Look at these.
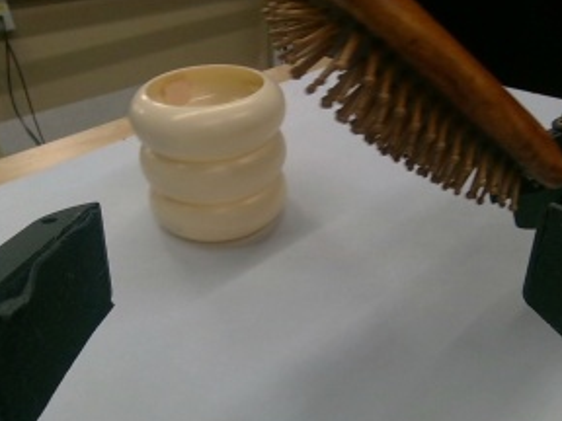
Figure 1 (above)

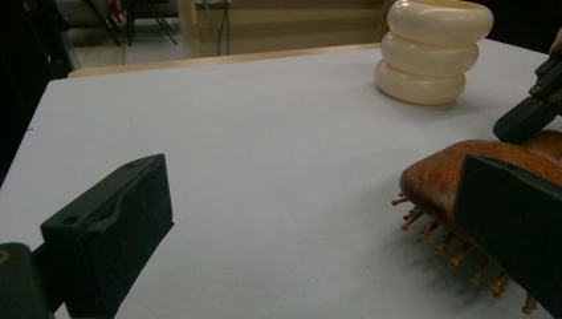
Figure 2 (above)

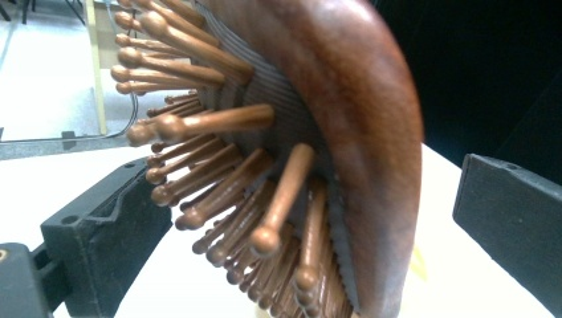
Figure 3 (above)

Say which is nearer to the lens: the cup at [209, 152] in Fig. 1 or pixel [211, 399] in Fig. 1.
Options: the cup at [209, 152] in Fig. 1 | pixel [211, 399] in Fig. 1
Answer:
pixel [211, 399] in Fig. 1
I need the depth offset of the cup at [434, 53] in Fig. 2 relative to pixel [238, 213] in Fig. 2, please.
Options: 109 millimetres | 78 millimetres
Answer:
109 millimetres
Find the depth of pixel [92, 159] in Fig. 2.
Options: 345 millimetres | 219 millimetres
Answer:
219 millimetres
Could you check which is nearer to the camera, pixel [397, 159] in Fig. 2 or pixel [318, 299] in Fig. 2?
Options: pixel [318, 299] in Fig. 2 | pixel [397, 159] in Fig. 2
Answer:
pixel [318, 299] in Fig. 2
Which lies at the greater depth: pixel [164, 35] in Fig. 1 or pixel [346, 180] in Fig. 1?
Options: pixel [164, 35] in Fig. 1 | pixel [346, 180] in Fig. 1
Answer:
pixel [164, 35] in Fig. 1
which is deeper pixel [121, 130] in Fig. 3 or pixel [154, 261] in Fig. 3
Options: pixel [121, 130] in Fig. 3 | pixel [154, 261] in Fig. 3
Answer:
pixel [121, 130] in Fig. 3
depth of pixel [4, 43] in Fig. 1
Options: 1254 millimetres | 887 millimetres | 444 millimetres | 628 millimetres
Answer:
1254 millimetres
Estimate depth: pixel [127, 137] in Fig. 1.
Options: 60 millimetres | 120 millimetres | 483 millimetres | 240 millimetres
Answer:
483 millimetres
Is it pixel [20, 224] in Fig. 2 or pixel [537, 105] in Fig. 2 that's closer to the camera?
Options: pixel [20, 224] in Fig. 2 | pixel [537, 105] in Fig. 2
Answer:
pixel [20, 224] in Fig. 2
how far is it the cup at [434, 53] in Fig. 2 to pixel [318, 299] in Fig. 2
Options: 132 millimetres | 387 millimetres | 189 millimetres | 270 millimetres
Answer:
270 millimetres
